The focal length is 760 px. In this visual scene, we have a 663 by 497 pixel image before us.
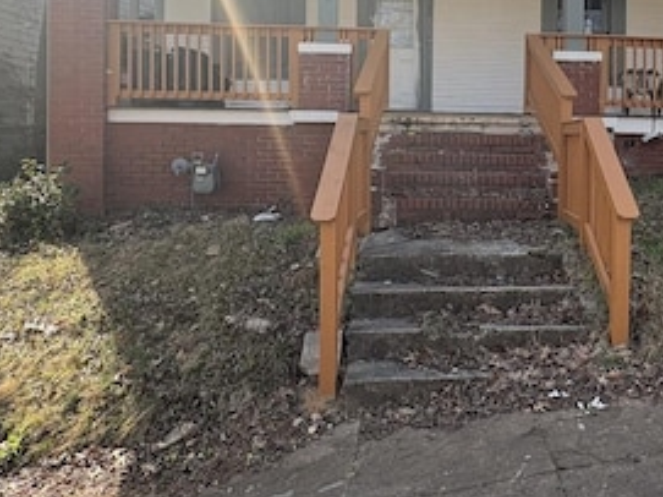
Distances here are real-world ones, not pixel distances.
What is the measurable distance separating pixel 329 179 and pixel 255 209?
381 centimetres

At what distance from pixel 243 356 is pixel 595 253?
2.60 m

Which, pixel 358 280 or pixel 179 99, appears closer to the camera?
pixel 358 280

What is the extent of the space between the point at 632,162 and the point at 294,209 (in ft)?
13.8

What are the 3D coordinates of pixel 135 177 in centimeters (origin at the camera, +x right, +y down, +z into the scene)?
(-214, -86, 928)

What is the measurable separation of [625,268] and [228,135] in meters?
5.40

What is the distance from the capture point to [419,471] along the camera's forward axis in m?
4.01

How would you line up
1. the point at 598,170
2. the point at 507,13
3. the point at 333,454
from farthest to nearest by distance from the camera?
the point at 507,13
the point at 598,170
the point at 333,454

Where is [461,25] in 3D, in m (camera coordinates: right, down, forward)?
(2.15, -3.74, 12.38)

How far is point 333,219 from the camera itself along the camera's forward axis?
4869 mm

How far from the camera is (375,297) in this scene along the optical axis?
550 centimetres

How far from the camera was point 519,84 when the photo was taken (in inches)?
494

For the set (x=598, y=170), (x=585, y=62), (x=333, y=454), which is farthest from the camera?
(x=585, y=62)

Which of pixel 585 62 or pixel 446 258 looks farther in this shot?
pixel 585 62

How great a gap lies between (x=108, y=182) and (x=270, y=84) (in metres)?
2.08

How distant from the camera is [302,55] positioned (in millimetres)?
8663

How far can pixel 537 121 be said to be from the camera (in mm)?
8794

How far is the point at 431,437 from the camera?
435 cm

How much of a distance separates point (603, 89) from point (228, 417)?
6.02 metres

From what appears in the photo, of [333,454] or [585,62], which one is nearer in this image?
[333,454]

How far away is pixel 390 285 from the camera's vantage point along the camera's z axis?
573 cm

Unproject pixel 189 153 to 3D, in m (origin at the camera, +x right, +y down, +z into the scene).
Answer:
(-1.55, -1.12, 9.12)

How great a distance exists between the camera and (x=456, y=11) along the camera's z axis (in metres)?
12.3
